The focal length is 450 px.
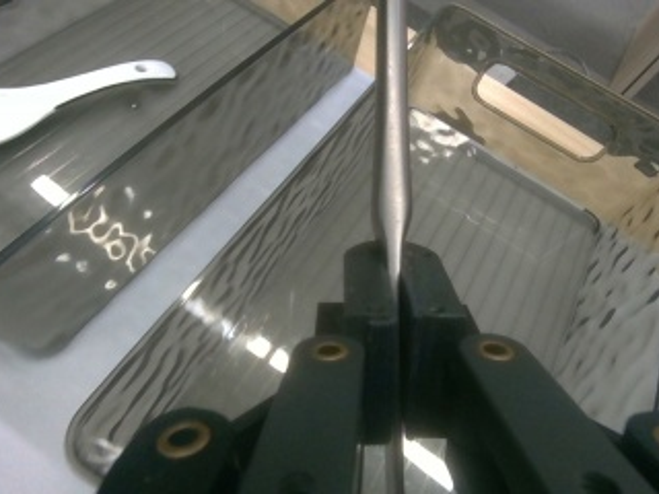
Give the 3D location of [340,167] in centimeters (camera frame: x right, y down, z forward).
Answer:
(0.6, -3.9, 21.8)

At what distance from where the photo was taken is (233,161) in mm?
232

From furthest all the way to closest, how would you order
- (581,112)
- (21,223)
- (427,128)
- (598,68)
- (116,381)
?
1. (598,68)
2. (427,128)
3. (581,112)
4. (21,223)
5. (116,381)

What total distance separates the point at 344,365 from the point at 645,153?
0.255 m

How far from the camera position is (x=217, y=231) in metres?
0.234

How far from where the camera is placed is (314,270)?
0.233 m

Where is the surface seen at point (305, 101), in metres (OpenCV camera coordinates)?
(-0.014, -0.087, 0.270)

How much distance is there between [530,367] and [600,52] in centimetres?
150.1

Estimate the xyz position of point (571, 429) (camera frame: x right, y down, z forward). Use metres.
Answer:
(0.029, 0.022, 0.052)

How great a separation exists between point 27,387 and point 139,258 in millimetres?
68

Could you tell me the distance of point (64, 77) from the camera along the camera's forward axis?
262mm

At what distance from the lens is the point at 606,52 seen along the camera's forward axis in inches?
48.64

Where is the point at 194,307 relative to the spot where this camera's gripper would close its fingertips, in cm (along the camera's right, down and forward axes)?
(-5.7, 1.3, 3.5)

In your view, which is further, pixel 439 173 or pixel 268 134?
pixel 439 173

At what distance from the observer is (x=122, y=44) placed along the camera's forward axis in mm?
281

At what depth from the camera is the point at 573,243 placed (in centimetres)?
27.2

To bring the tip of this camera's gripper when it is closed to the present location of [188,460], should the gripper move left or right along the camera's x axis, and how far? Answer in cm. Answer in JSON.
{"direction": "left", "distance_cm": 3.0}

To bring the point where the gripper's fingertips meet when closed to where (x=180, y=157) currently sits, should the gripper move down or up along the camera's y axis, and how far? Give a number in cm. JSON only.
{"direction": "up", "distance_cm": 4.4}

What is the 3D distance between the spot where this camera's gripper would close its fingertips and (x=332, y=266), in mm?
125

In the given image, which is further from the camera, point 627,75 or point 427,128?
point 627,75

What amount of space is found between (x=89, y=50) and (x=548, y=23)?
1.358 meters

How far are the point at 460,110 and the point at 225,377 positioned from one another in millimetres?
211

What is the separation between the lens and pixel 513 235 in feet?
0.877

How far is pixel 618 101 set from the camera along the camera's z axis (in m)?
0.229

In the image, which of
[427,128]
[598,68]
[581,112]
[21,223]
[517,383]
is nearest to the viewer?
[517,383]

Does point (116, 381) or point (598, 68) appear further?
point (598, 68)
